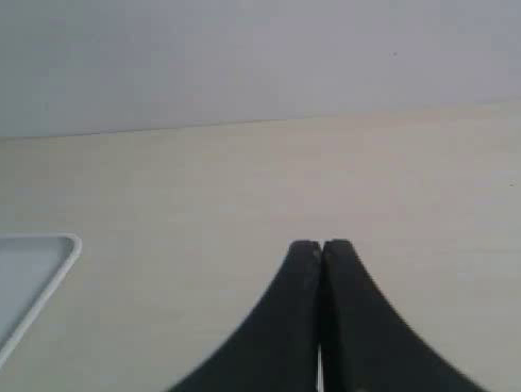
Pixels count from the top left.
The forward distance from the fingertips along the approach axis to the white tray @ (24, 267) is 288 mm.
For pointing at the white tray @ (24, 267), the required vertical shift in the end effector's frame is down.
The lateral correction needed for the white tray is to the left.
